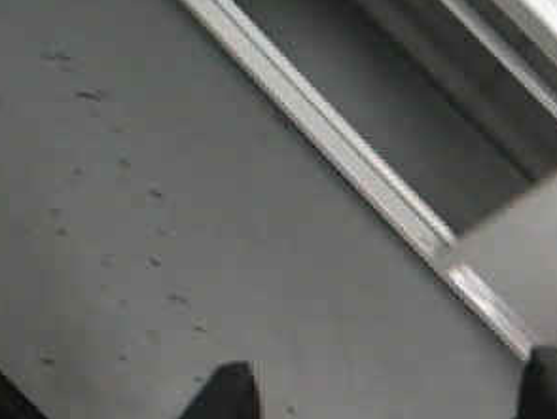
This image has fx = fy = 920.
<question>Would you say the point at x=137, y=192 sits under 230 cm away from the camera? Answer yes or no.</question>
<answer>yes</answer>
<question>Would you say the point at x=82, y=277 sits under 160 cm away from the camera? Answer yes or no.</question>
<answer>yes</answer>
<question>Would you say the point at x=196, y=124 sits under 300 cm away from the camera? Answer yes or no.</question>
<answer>yes</answer>
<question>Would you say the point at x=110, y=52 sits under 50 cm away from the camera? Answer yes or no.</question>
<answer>no</answer>
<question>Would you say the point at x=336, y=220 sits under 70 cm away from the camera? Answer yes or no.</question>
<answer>no</answer>
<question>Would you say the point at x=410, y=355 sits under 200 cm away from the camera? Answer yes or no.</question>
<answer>yes</answer>
